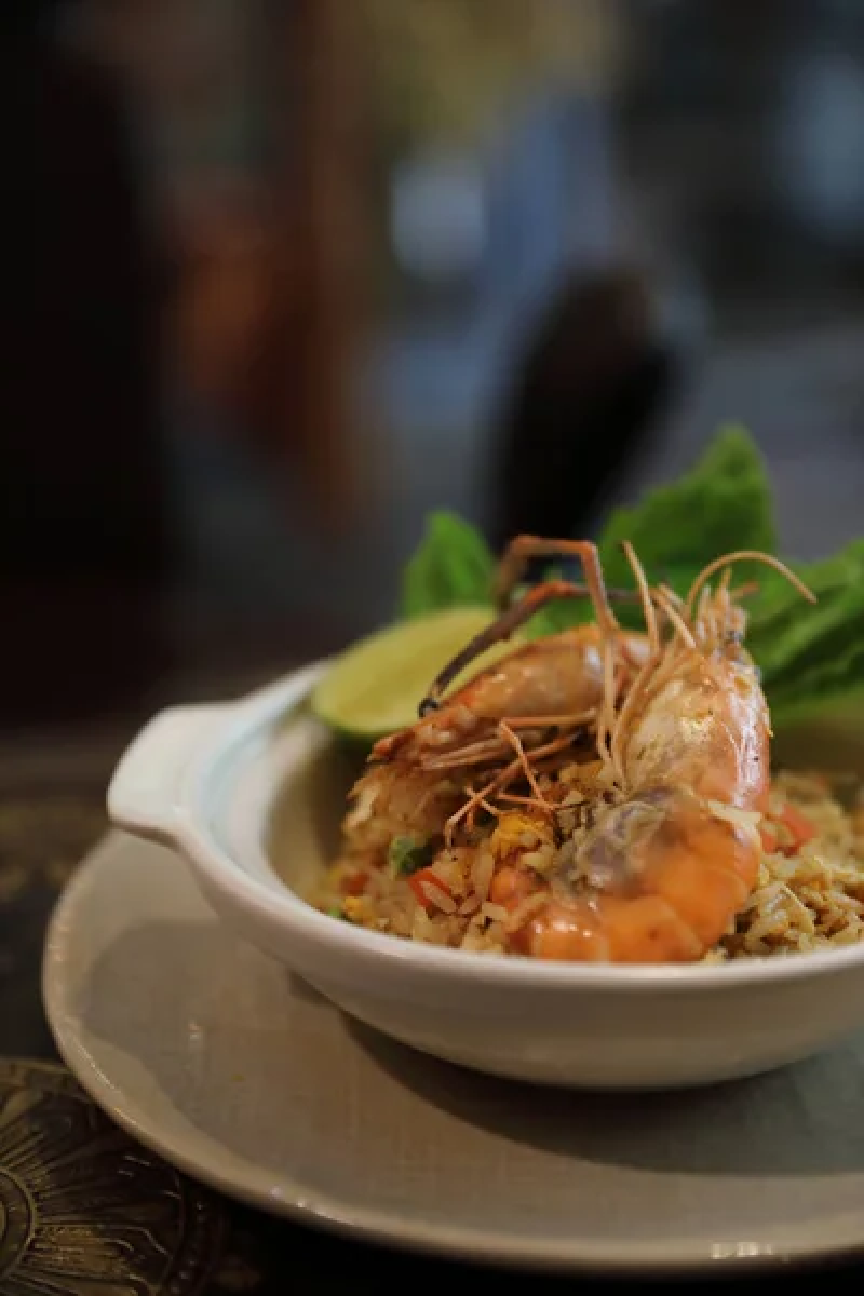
depth gap the green herb leaf @ (683, 528) vs the bowl handle @ (160, 770) ... 0.08 m.
depth at the grilled shrimp @ (666, 802) ... 0.37 m.
the lime wedge depth (from camera) ... 0.47 m.
how much farther the point at (191, 731) is than the point at (707, 873) ... 0.09 m.
the point at (608, 919) camera depth ... 0.35 m.
3D dist the bowl handle @ (160, 770) to the grilled shrimp @ (666, 802) ... 0.11 m.
lens-to-point at (366, 862) distance ... 0.43 m.
